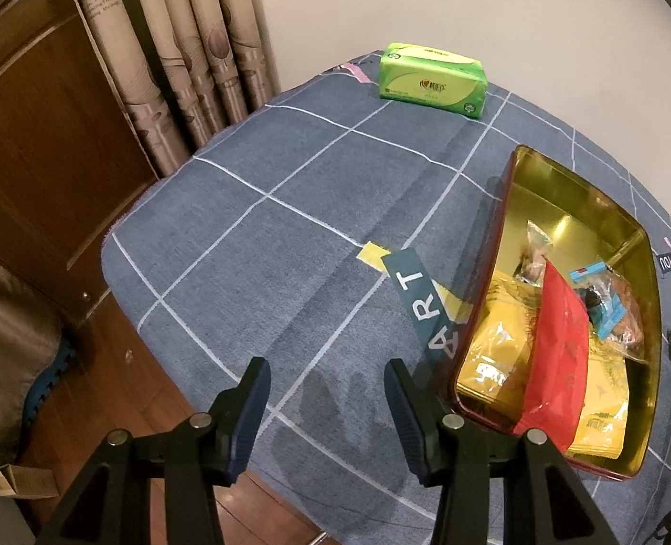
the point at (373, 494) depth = 13.3 cm.
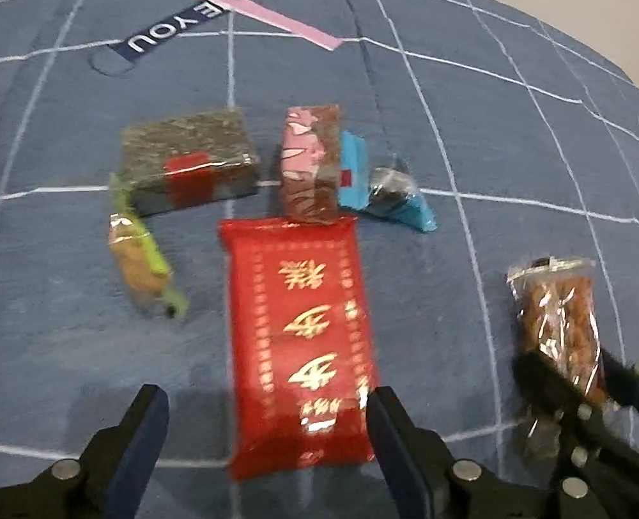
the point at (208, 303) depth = 16.0 cm.
